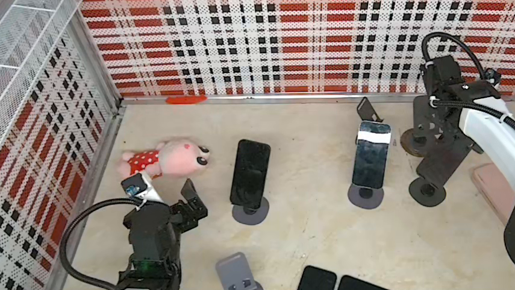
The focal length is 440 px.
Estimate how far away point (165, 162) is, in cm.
101.2
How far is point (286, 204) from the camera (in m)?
1.026
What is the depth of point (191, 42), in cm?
114.1
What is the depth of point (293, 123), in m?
1.195
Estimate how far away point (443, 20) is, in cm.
110.1
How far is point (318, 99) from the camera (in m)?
1.299
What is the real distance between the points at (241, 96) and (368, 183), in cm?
49.8
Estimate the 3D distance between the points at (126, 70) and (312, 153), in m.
0.560
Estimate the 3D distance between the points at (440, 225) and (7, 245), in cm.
88.0
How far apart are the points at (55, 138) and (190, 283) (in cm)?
45.8
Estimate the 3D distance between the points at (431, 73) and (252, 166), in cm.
40.4
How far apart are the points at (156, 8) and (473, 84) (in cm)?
75.1
